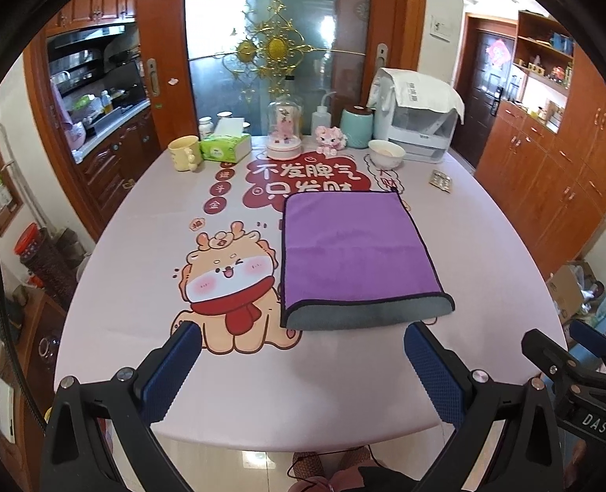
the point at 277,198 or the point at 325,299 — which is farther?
the point at 277,198

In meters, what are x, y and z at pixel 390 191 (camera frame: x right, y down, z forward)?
(0.227, -0.142, 0.586)

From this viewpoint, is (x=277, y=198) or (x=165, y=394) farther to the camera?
(x=277, y=198)

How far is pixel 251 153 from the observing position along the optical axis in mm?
707

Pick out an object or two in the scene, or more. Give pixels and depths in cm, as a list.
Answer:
- desk (479, 244): 48.1 cm
- purple towel (353, 248): 45.0 cm

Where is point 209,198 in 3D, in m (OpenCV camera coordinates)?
(-0.227, -0.118, 0.551)

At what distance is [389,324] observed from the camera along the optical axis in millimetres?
348

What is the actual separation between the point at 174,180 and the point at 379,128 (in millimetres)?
659

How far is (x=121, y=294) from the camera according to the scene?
14.17 inches

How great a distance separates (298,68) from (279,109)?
228mm

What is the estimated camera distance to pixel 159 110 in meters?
0.705

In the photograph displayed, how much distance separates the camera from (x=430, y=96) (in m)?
0.545

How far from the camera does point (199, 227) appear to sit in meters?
0.481

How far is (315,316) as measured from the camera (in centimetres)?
34.2

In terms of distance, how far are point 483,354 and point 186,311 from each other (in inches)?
20.41

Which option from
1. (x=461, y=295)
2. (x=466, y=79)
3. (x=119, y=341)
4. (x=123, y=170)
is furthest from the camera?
(x=466, y=79)

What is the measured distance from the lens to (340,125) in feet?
2.617

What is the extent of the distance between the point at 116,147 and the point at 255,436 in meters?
1.853
